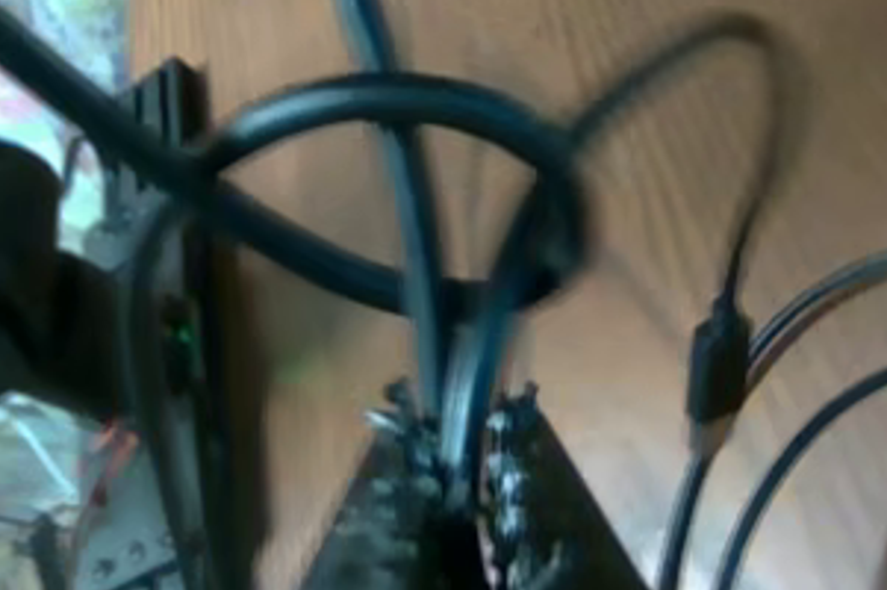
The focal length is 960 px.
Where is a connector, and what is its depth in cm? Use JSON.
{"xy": [720, 337], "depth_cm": 32.7}
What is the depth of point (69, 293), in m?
0.395
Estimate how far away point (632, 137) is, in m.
0.390
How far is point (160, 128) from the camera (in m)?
0.543
